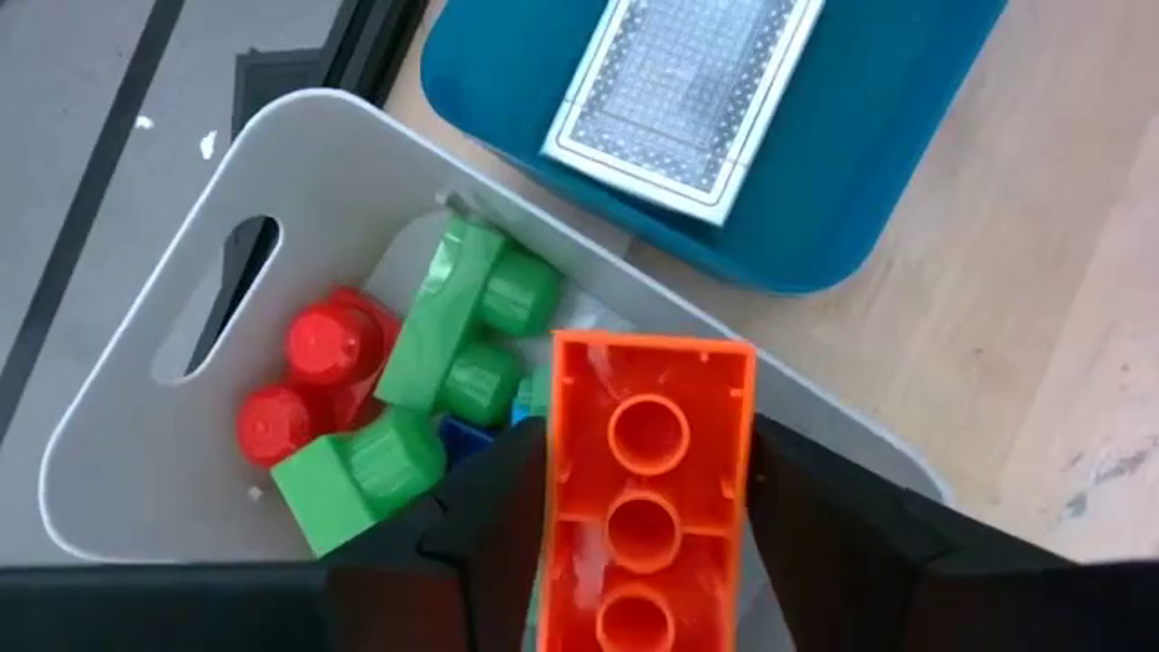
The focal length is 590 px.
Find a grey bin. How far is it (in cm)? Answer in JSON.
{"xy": [220, 201], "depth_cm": 14.9}
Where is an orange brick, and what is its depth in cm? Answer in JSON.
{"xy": [643, 489], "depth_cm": 9.0}
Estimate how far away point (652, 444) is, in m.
0.093
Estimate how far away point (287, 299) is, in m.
0.184
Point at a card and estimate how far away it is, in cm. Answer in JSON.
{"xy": [687, 82], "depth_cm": 19.0}
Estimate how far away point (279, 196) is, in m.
0.161
